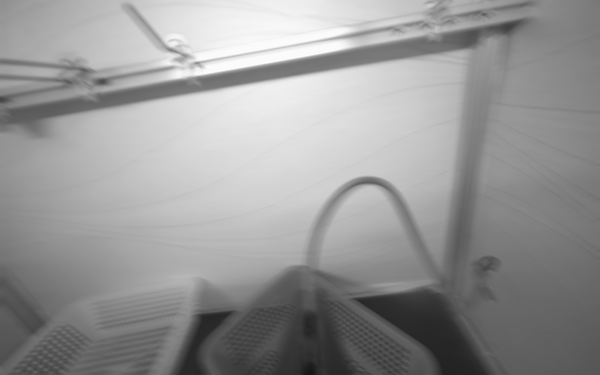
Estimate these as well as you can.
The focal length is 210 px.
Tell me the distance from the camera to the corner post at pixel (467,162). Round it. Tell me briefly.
It's about 0.45 m away.

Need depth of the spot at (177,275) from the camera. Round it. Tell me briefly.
About 0.58 m from the camera.

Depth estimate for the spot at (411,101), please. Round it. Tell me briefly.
Its depth is about 0.42 m.

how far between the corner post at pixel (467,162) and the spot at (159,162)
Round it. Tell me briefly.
About 0.66 m.

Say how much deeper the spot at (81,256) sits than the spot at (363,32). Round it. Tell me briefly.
By about 0.21 m.

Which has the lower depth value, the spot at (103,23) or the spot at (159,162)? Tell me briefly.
The spot at (103,23) is closer.

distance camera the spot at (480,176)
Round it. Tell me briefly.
About 0.45 m.

